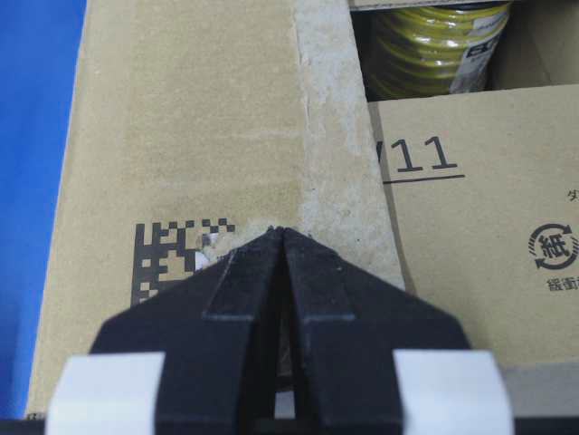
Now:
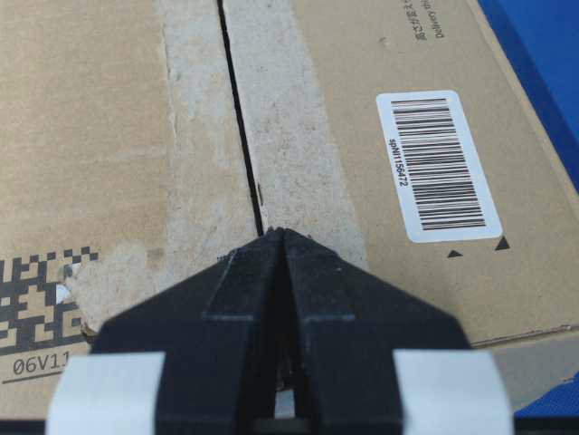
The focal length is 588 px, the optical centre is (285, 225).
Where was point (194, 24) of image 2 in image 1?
[323, 12]
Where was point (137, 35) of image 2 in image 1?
[268, 18]
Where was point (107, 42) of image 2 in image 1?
[239, 22]
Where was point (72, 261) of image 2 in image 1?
[210, 231]
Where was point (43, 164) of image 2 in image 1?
[180, 136]
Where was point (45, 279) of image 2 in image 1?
[184, 245]
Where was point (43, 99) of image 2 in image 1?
[178, 73]
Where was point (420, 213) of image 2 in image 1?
moved
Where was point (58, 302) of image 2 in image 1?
[197, 268]
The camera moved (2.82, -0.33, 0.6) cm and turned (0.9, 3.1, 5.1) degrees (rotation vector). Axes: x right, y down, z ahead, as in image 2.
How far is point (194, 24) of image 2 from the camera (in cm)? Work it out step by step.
Same point in image 1: (323, 12)
Lens distortion: small
Without the rotation = (323, 12) rotated by (-0.9, -3.1, -5.1) degrees = (273, 22)
Shift in x = 273 - 194 = 79 px
Pixels from centre = 273 - 285 = -12 px
Depth = (focal length · move right - pixels from centre · move ahead) / shift = (588 · 2.82 - (-12) · 0.6) / 79 = (1658.16 - (-7.2)) / 79 = 1665.36 / 79 = 21.1 cm
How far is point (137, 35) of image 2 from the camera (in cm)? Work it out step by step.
Same point in image 1: (268, 18)
Lens distortion: small
Without the rotation = (268, 18) rotated by (-0.9, -3.1, -5.1) degrees = (218, 31)
Shift in x = 218 - 137 = 81 px
Pixels from centre = 218 - 285 = -67 px
Depth = (focal length · move right - pixels from centre · move ahead) / shift = (588 · 2.82 - (-67) · 0.6) / 81 = (1658.16 - (-40.2)) / 81 = 1698.36 / 81 = 21.0 cm
